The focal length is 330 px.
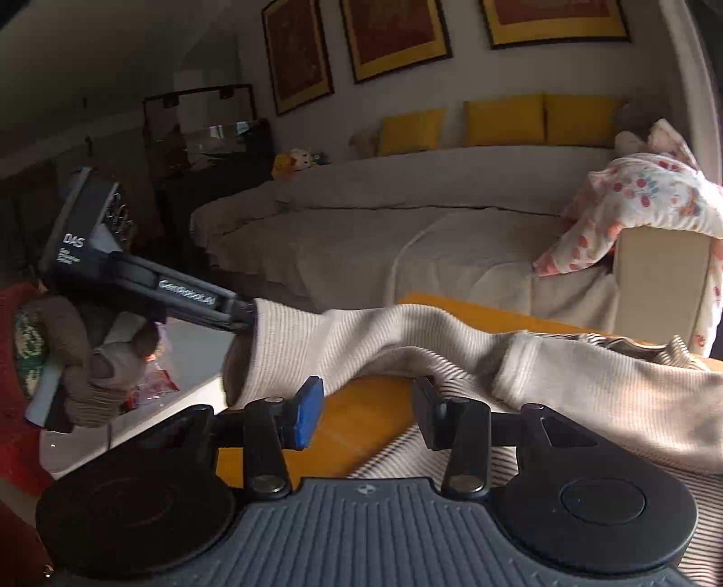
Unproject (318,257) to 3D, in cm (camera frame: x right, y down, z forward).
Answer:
(-18.1, -18.4, 126.9)

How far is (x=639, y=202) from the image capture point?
0.456 m

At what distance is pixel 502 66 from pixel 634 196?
117.7 cm

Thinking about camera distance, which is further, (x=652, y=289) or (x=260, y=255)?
(x=260, y=255)

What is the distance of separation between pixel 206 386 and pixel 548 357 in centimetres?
54.4

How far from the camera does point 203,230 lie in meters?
2.045

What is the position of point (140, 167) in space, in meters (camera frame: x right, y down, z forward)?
(-2.316, -1.416, 2.680)

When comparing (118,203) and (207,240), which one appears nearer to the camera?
(118,203)

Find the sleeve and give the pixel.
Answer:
[343,342]

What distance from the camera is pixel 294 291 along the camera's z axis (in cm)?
147.2

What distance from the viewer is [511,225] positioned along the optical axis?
102.3cm

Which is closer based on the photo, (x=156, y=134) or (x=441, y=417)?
(x=441, y=417)

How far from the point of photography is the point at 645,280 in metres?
0.525

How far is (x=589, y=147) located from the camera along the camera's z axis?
0.988m

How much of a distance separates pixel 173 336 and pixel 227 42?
3.165 m

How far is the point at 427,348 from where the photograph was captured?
11.83 inches

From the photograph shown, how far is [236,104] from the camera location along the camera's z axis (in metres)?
2.451
